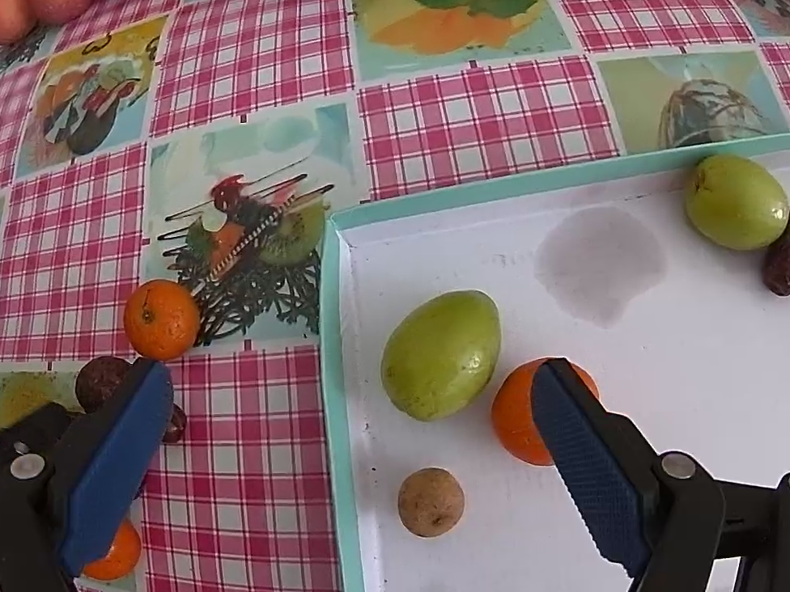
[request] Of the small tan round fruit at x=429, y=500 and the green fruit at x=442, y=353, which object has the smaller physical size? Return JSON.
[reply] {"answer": "small tan round fruit"}
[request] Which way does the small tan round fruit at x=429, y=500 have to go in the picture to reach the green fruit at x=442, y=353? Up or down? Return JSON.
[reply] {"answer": "up"}
